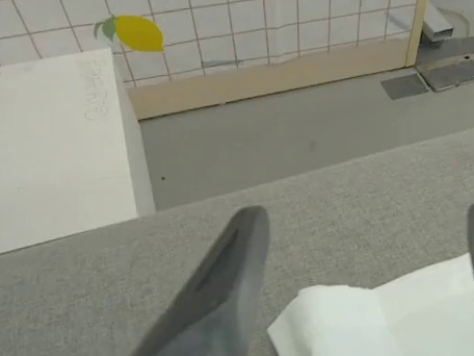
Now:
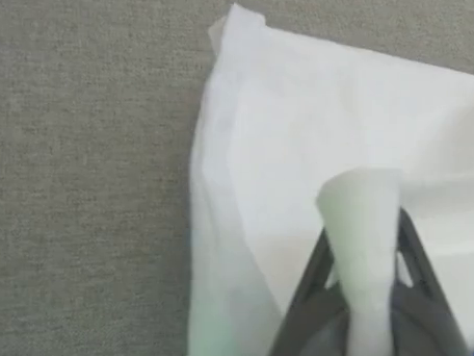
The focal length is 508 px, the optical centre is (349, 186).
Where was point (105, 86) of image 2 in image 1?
out of view
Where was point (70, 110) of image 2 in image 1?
out of view
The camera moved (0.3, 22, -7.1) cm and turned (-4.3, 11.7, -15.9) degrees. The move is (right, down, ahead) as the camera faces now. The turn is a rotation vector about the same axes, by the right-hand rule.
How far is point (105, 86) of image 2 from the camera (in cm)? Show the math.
Same point in image 1: out of view, so can't triangulate
Depth ≈ 19.3 cm
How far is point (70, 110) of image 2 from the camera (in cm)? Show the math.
Same point in image 1: out of view, so can't triangulate
Depth ≈ 18.3 cm
